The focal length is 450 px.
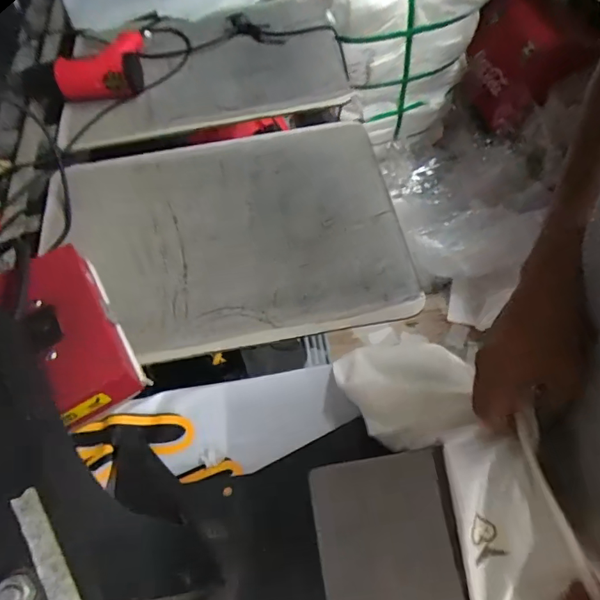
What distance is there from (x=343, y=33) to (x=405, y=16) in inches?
9.34

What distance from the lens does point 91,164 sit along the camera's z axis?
2.581 ft

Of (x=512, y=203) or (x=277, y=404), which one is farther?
(x=512, y=203)

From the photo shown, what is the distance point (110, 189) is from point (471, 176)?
4.294 ft

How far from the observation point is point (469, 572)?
35.7cm

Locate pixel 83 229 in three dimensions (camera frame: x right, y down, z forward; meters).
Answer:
(-0.335, -0.108, 0.701)

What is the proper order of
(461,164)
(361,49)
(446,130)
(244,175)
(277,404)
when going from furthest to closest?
(446,130), (461,164), (361,49), (244,175), (277,404)

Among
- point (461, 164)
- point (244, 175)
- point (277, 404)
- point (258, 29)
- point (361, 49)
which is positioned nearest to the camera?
point (277, 404)

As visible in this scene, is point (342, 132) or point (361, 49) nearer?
point (342, 132)

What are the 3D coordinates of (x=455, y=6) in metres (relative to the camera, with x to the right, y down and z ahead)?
(0.454, -0.856, 1.320)

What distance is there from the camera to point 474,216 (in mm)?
1425

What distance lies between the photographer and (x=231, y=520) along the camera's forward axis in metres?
0.471

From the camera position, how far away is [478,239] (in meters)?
1.364

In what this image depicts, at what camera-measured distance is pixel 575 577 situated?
1.129 ft

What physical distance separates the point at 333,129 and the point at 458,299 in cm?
86.1

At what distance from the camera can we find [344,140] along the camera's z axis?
2.649 ft

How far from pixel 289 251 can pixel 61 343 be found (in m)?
0.351

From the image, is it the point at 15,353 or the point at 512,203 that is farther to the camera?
the point at 512,203

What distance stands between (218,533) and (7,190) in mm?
677

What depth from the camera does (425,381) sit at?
0.522m

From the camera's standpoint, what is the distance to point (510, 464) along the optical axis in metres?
0.385

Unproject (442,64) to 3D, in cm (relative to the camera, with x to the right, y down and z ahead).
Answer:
(48.2, -79.9, 153.5)

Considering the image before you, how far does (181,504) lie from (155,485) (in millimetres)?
37
